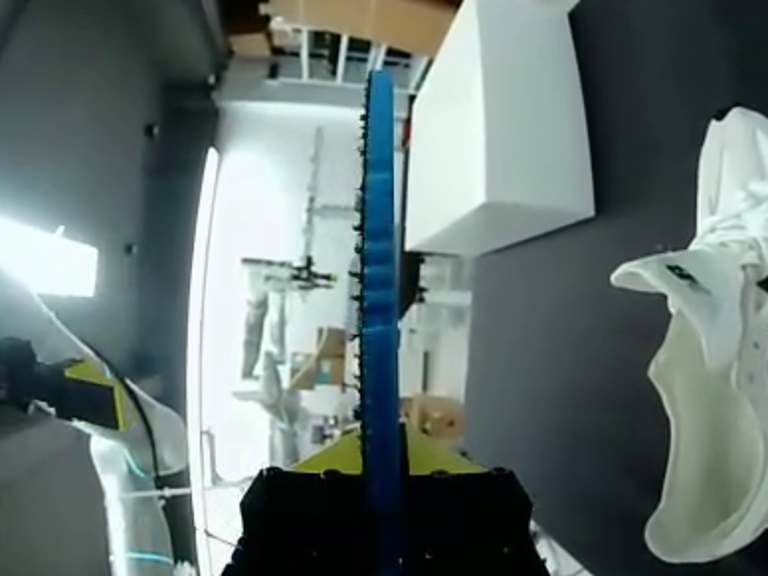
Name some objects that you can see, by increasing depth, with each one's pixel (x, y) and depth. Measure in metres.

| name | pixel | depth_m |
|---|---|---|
| cardboard box | [432, 414] | 2.842 |
| cardboard box | [254, 44] | 4.196 |

